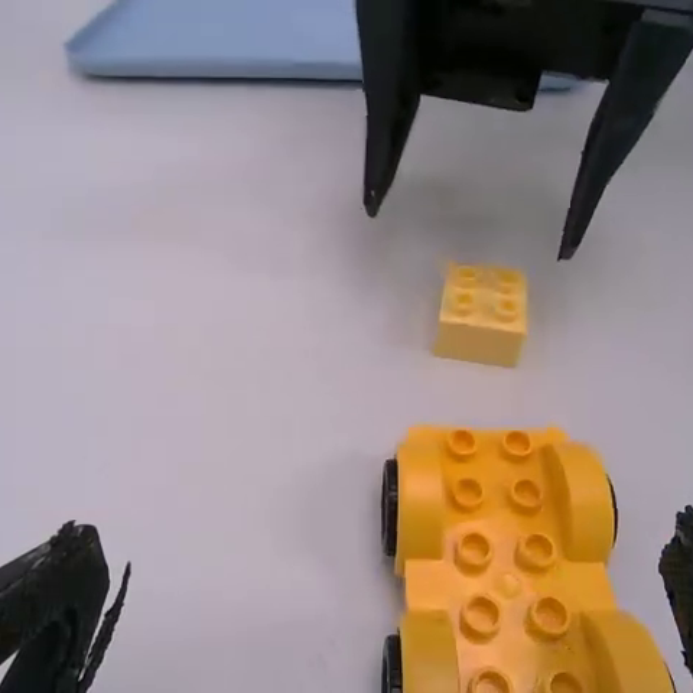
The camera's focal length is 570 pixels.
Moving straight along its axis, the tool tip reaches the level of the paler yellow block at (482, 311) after 0.126 m.
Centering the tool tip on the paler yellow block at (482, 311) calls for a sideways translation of 0.040 m right.
